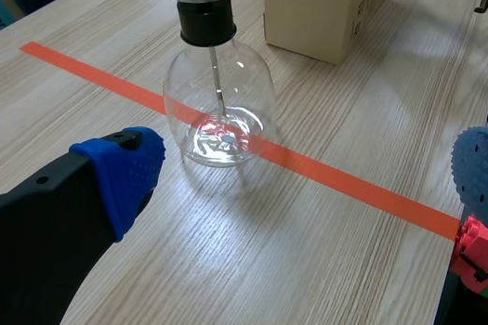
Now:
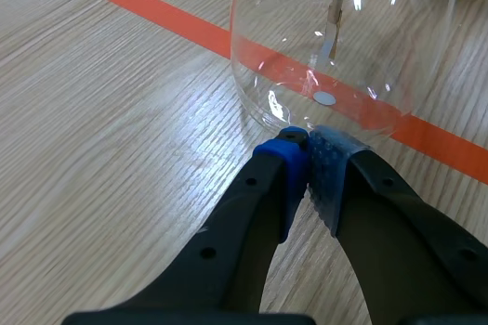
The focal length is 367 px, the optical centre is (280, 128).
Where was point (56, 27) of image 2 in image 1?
[73, 107]
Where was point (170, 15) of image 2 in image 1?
[142, 94]
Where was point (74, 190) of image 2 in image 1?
hidden
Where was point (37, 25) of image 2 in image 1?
[62, 107]
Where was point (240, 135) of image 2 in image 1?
[178, 163]
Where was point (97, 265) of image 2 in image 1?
hidden
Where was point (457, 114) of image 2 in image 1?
[304, 142]
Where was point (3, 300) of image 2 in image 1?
hidden
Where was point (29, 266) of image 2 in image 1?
hidden
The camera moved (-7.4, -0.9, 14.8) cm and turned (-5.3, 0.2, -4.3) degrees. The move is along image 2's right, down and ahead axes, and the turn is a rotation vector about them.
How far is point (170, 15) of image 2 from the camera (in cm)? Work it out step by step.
Match in image 1: (142, 94)
Lens distortion: small
Corrected for the turn = (142, 94) rotated by (5.3, -0.2, 4.3) degrees = (143, 49)
Parallax in y = 49 - 15 = 34 px
Pixels from centre = 49 - 128 = -79 px
Depth = (focal length * move down - pixels from centre * move ahead) / parallax = (367 * (-0.9) - (-79) * 14.8) / 34 = (-330.3 - (-1169.2)) / 34 = 838.9 / 34 = 24.7 cm
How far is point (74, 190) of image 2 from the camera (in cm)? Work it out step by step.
Match in image 1: hidden, so can't triangulate
Depth by eye: about 16.3 cm
